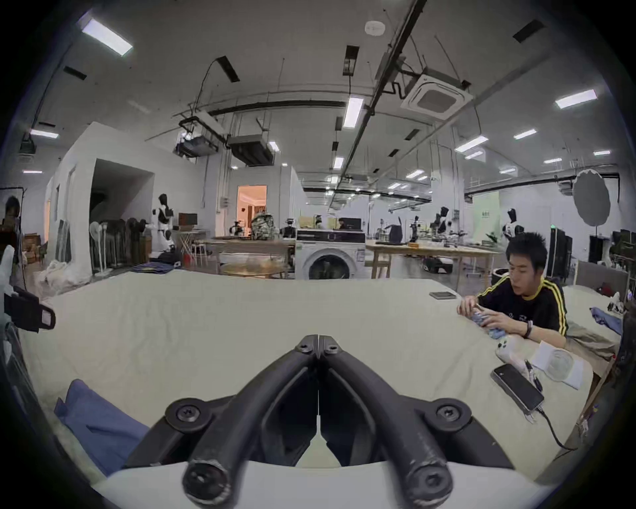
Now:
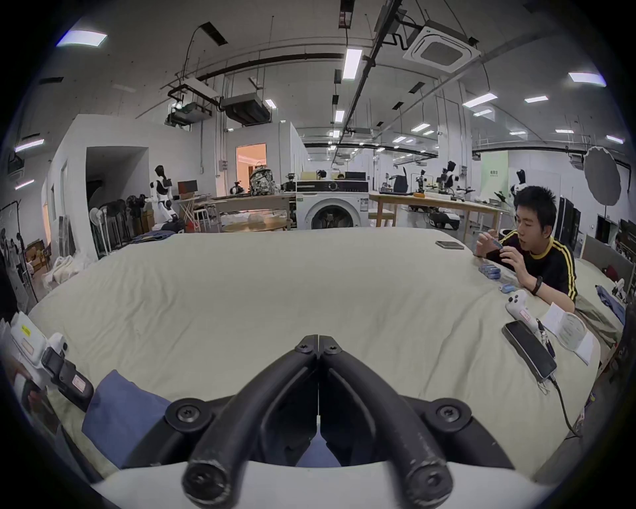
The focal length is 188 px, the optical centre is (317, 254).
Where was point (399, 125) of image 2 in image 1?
[394, 172]
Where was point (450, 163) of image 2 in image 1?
[443, 209]
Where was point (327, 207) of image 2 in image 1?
[325, 256]
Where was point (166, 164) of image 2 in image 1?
[169, 194]
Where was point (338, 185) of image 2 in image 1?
[337, 236]
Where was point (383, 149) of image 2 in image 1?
[378, 195]
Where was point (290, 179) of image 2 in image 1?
[289, 224]
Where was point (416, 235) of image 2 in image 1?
[411, 286]
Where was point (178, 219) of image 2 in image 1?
[175, 250]
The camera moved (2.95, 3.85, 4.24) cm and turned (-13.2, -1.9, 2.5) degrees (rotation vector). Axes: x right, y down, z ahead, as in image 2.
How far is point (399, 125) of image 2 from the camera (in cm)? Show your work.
In image 1: (394, 172)
Lens distortion: too large to triangulate
Estimated depth: about 690.6 cm
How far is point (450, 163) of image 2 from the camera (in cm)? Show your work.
In image 1: (443, 209)
Lens distortion: too large to triangulate
Estimated depth: about 319.7 cm
